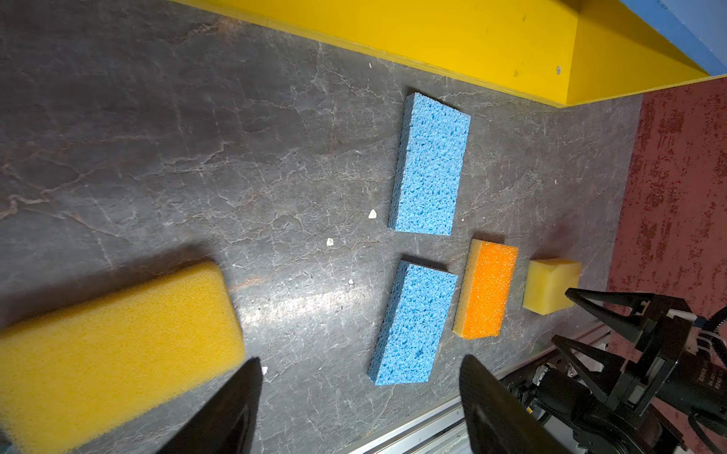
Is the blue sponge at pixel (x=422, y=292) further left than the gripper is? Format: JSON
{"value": false}

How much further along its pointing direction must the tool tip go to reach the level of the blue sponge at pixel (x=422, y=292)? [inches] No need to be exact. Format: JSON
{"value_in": 6}

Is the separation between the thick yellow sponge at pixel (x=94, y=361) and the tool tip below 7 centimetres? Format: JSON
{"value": false}

